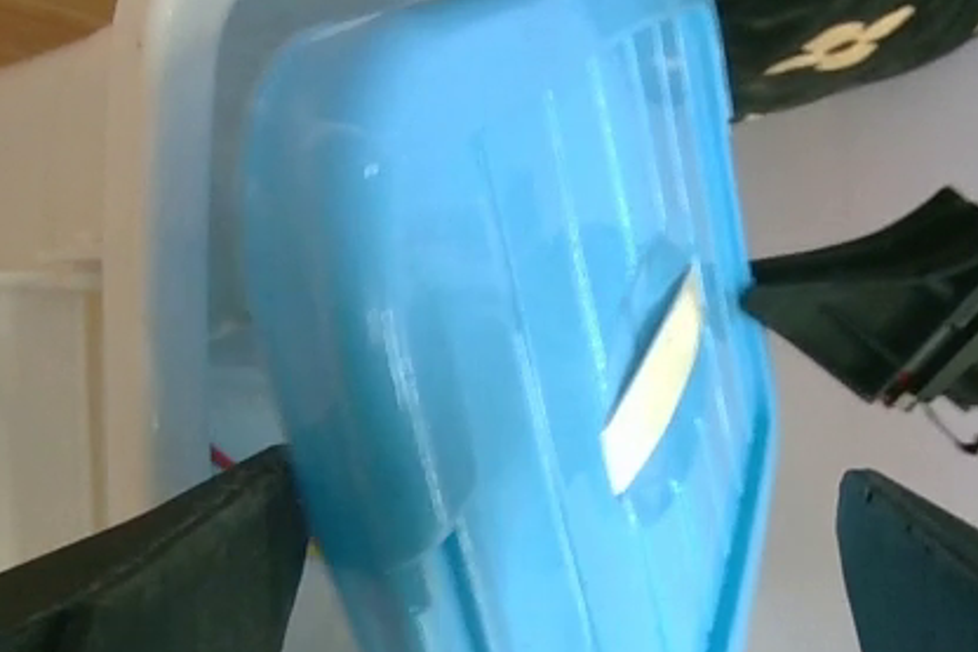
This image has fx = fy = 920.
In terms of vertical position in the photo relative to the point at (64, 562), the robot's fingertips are further up.
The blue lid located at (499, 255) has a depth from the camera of 177 mm.
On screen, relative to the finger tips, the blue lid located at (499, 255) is higher.
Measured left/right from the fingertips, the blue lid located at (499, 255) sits 15 mm to the left.
